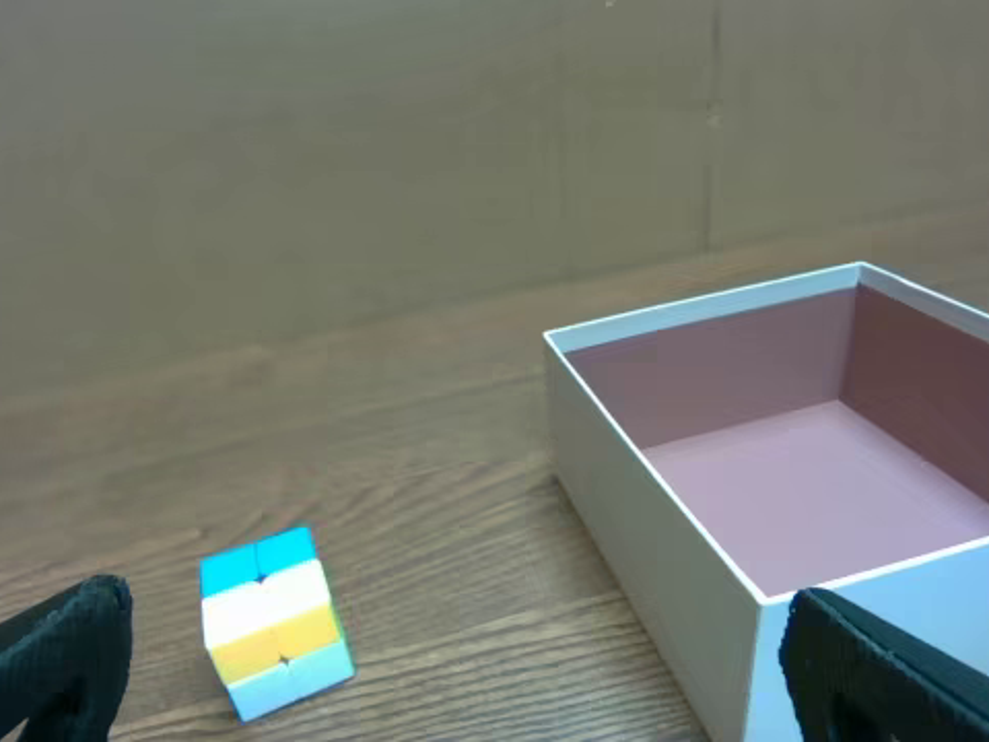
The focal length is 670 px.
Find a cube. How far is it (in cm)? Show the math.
Location: (275, 637)
Endpoints: (244, 547), (295, 699)
Size in the image = sqrt((295 - 244)**2 + (699 - 547)**2) = 160 px
Real size ~ 6.6 cm
Depth = focal length * real size / size in the image = 670 * 6.6 / 160 = 27.6 cm
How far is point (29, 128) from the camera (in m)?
0.49
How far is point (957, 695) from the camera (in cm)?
6.4
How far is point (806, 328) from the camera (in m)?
0.37
